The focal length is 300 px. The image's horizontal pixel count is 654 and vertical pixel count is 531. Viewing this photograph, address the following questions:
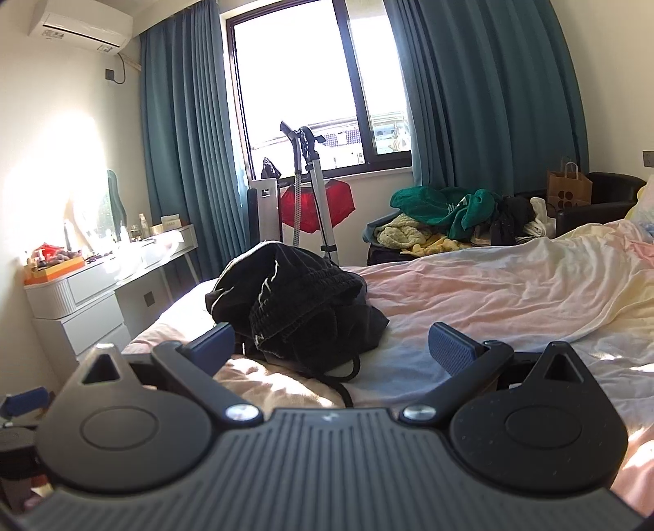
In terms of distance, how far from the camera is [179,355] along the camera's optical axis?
79 mm

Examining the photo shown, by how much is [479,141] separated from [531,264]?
50.30 inches

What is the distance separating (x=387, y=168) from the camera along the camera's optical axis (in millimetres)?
1875

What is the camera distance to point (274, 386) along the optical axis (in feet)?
1.312

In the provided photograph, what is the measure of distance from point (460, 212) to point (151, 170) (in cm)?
208.6

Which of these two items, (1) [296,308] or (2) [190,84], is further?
(2) [190,84]

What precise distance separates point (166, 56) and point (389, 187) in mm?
1973

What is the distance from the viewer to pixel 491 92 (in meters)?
1.484

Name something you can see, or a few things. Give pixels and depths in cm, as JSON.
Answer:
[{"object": "paper bag", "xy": [570, 187], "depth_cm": 131.3}]

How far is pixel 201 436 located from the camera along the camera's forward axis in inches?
1.82

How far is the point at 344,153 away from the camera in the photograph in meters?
1.982

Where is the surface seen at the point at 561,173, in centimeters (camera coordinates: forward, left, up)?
(135.3, -131.6, 46.2)

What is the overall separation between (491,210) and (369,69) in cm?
123.1

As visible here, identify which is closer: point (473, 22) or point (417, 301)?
point (417, 301)

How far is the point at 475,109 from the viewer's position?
1532mm

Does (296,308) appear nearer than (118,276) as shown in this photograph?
Yes

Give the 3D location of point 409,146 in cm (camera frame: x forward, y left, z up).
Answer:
(183.8, -49.5, 68.5)

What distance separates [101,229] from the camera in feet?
4.743
